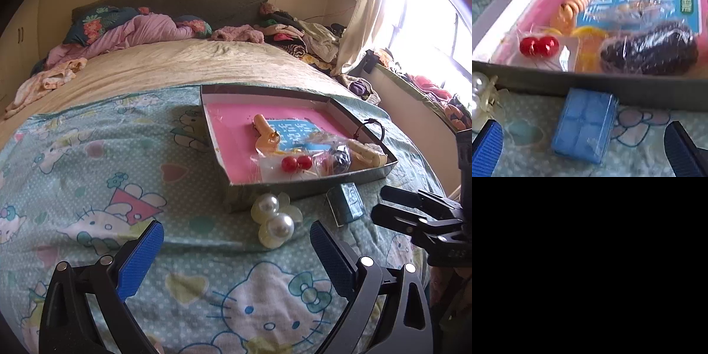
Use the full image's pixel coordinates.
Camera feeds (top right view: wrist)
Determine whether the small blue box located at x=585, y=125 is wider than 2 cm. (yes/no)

yes

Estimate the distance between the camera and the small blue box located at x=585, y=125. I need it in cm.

14.8 cm

